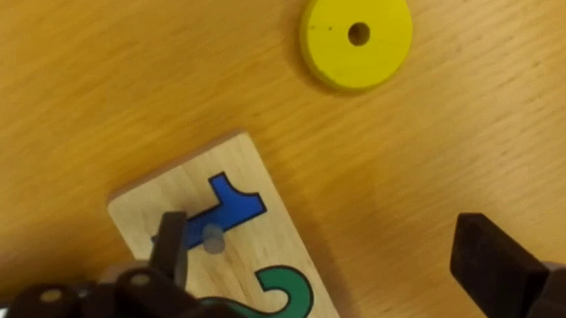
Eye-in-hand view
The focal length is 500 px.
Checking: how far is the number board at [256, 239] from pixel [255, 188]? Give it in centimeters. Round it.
I'd say 2 cm.
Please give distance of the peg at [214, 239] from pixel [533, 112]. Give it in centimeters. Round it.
13 cm
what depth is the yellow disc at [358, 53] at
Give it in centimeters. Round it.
Close to 17 cm.
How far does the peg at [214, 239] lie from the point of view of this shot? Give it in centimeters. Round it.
16 cm, roughly.
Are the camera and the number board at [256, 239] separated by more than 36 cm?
No
